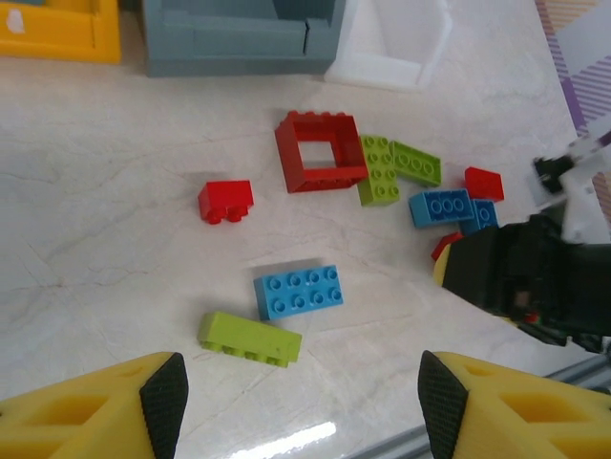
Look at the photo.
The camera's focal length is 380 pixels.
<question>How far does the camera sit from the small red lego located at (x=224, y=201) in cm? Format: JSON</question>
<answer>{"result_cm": 25.8}</answer>
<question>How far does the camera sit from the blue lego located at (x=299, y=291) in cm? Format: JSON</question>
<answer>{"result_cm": 27.9}</answer>
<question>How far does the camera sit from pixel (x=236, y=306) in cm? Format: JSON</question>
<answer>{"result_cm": 27.5}</answer>
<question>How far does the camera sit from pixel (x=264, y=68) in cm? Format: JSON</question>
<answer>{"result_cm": 29.7}</answer>
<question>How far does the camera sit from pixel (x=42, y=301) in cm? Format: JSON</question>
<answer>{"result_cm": 22.3}</answer>
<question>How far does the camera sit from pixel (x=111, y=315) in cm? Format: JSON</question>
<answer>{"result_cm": 23.8}</answer>
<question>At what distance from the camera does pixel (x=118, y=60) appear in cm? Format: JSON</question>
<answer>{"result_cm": 25.2}</answer>
